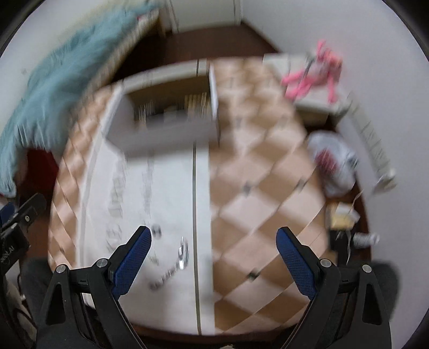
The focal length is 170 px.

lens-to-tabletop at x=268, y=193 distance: 0.213 m
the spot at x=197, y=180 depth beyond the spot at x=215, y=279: 0.048 m
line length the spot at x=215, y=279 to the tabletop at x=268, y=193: 0.132 m
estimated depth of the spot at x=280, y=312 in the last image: 0.154 m
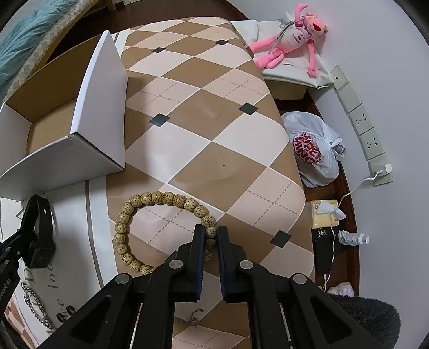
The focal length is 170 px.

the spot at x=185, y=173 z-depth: 0.136 m
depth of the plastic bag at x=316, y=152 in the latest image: 0.446 m
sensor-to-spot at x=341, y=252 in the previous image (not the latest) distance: 0.499 m
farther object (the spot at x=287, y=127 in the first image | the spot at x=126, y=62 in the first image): the spot at x=126, y=62 in the first image
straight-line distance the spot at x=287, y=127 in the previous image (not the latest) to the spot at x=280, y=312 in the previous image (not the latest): 0.281 m
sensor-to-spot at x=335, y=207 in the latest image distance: 0.467 m
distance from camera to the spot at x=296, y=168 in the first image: 0.220 m
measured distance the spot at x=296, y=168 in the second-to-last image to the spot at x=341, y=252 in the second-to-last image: 0.597 m
